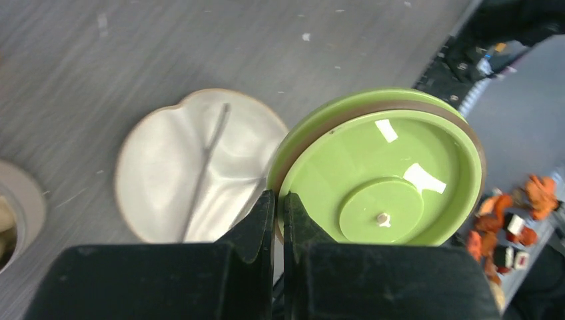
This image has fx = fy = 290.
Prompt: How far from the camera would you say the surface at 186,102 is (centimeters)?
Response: 31.6 centimeters, roughly.

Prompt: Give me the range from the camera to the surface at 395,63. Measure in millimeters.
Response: 455 millimeters or so.

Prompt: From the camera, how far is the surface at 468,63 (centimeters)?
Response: About 49.9 centimeters.

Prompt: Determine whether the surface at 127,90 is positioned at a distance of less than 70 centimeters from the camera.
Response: yes

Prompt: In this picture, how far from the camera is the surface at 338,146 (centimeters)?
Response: Somewhere near 13.5 centimeters.

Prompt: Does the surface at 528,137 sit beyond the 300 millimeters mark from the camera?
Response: yes

